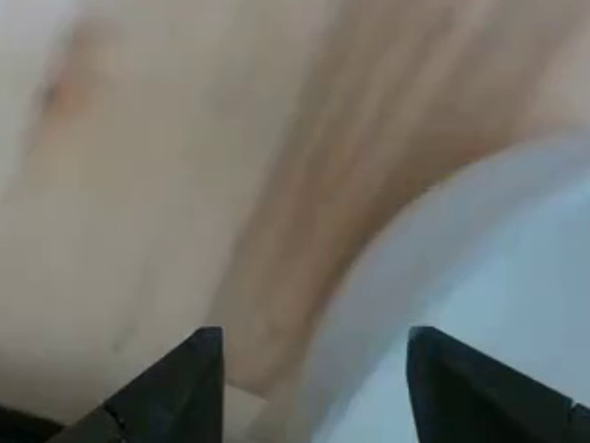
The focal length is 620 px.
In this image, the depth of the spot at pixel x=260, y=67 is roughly 0.146 m.
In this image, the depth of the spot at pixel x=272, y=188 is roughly 0.158 m.
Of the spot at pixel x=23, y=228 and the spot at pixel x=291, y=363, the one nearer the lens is the spot at pixel x=23, y=228.
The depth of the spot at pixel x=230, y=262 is 0.165 m.
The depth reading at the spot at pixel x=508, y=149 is 0.160 m.
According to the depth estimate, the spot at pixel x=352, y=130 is 0.157 m from the camera.
